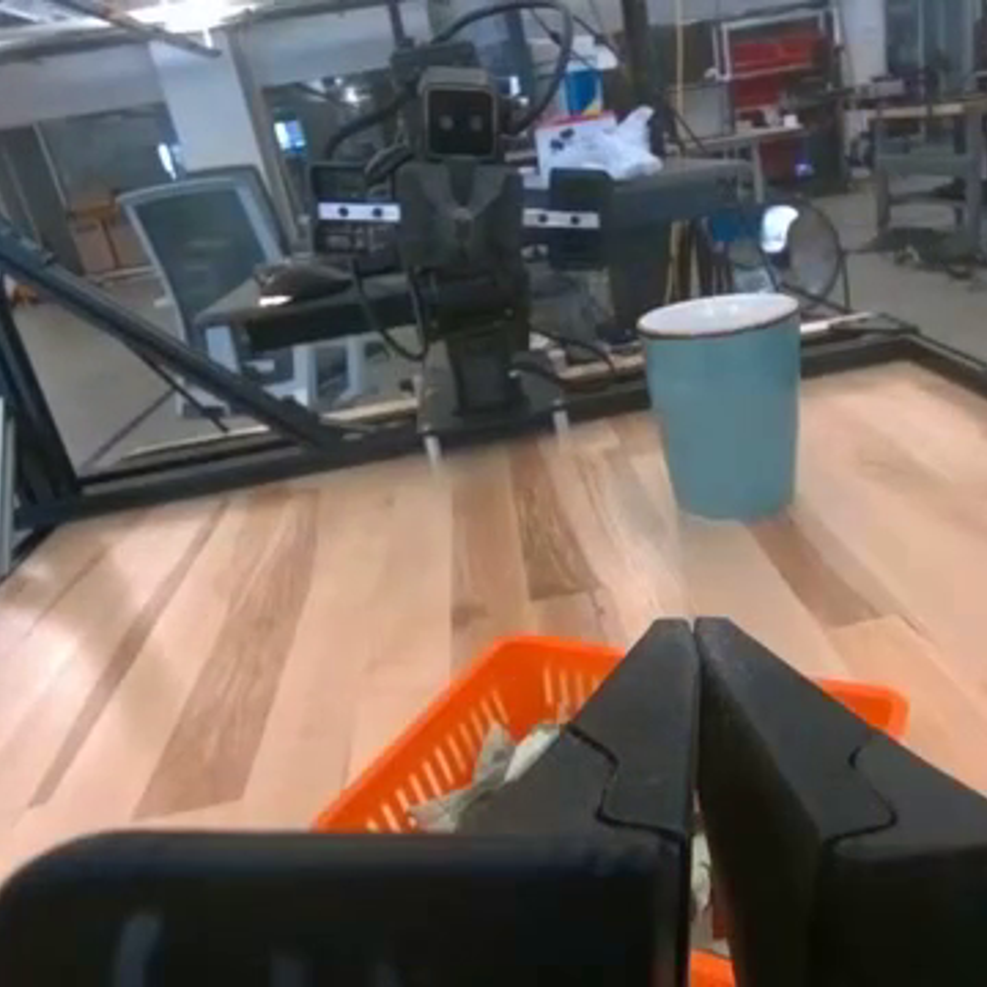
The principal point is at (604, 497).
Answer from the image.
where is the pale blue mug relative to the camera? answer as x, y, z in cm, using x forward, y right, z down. [48.9, 6.4, -8.8]
